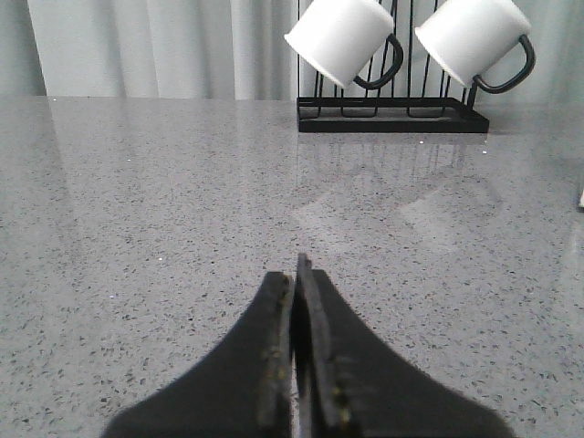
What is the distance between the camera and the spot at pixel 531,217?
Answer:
34.1 centimeters
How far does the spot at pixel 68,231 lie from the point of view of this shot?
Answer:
31.7 centimeters
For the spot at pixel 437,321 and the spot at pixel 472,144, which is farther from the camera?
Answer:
The spot at pixel 472,144
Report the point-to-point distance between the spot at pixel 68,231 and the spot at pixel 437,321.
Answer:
24.9 centimeters
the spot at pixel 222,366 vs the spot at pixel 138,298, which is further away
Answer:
The spot at pixel 138,298
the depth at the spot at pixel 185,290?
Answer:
25.6 centimeters
